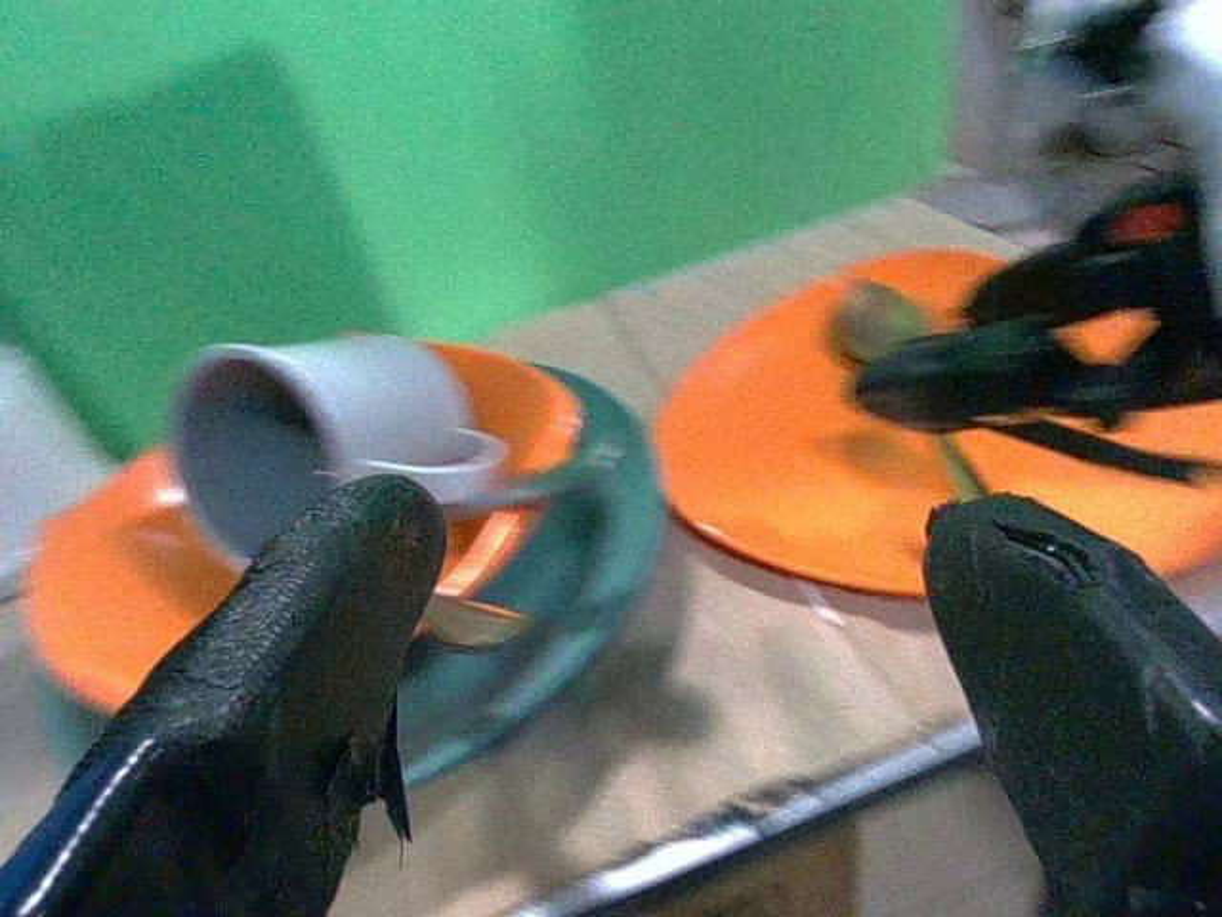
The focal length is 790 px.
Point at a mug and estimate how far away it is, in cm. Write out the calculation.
Pixel: (401, 425)
Edge pixels: (176, 467), (464, 391)
Size in pixels = sqrt((464 - 176)**2 + (467 - 391)**2) = 298 px
Real size ~ 10.1 cm
Depth = focal length * real size / size in pixels = 790 * 10.1 / 298 = 26.8 cm
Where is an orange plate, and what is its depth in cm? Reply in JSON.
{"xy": [799, 482], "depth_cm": 30.6}
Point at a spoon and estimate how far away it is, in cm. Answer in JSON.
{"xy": [875, 316], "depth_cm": 36.3}
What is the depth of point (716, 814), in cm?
22.0
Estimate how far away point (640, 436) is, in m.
0.31
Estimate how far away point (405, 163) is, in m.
0.40
